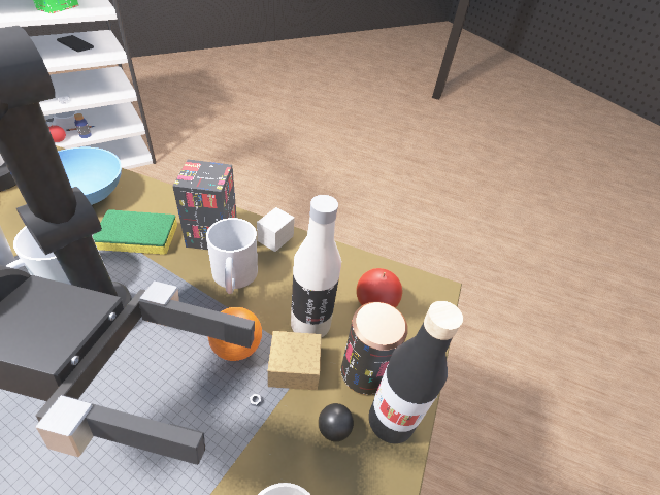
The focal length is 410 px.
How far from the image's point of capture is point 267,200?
1.777 meters

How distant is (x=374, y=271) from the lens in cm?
61.7

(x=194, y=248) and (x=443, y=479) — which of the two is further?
(x=443, y=479)

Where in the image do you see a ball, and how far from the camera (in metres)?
[335, 422], 0.475 metres

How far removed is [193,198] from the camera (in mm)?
617

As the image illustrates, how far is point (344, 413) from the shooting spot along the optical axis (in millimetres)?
485

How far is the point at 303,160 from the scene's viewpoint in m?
2.015

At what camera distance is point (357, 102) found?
2497mm

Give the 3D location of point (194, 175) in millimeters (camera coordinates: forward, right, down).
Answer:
(623, -205, -109)

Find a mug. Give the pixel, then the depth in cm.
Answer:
(236, 260), 60.1 cm

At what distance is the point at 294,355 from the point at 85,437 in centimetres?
32.6

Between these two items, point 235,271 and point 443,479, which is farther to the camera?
point 443,479

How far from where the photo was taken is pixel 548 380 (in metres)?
1.303

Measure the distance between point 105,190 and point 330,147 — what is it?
1516 millimetres

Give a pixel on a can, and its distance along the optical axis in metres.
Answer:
(371, 345), 0.461 metres

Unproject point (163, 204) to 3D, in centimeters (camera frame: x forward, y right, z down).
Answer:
(76.4, -30.9, -7.9)

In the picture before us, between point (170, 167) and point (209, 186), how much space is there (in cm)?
140.2

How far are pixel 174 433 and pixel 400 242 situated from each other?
1.515 m

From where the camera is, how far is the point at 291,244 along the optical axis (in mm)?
724

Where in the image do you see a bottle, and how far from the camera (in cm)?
(317, 270), 49.2 cm
